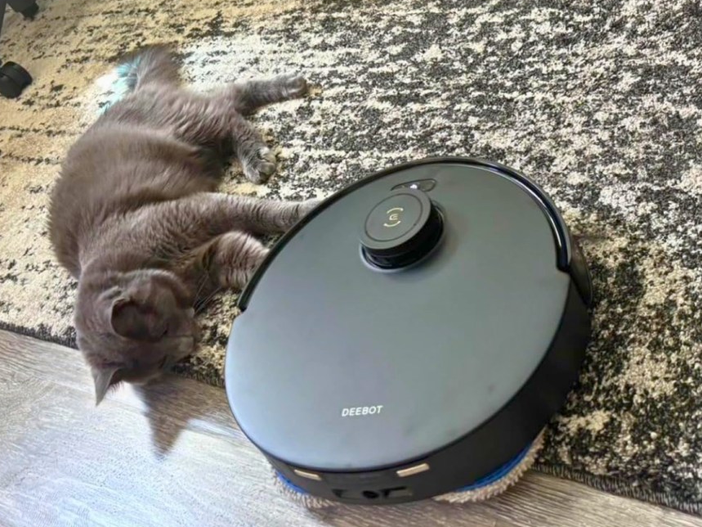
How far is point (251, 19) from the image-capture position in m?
1.76

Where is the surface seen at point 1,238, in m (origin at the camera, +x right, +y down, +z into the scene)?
(-0.82, -0.06, 1.59)

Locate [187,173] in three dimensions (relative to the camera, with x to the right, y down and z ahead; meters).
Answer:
(-0.34, -0.18, 1.40)

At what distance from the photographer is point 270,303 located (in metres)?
0.99

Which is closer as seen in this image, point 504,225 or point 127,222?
point 504,225

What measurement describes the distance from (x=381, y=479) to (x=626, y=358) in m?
0.36

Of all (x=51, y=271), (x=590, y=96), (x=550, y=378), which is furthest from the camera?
(x=51, y=271)

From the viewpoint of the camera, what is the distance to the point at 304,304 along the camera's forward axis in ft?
3.12

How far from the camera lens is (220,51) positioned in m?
1.73

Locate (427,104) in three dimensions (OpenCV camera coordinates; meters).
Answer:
(0.15, -0.31, 1.33)

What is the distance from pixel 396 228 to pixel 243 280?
389 millimetres

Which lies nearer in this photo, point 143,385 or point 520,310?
point 520,310

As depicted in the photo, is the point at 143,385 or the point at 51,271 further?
the point at 51,271

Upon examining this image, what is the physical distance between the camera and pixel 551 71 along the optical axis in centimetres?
127

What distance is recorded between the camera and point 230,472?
1.03 meters

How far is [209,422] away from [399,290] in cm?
42

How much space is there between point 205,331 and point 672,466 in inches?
29.7

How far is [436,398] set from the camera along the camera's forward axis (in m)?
0.78

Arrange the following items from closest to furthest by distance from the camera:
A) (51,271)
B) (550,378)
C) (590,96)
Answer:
(550,378), (590,96), (51,271)

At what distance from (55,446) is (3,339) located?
1.08 ft

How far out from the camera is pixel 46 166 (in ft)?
5.66

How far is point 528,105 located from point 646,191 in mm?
299

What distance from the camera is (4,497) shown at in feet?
3.78
